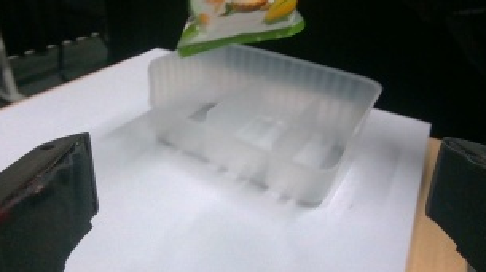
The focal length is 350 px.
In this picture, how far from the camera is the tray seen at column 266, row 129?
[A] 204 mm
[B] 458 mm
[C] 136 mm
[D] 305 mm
B
